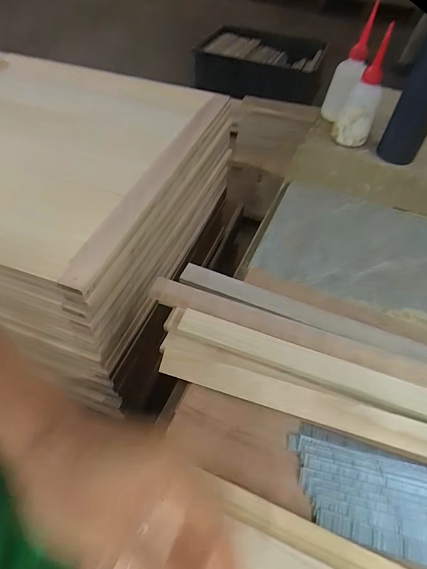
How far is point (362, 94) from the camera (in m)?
0.57
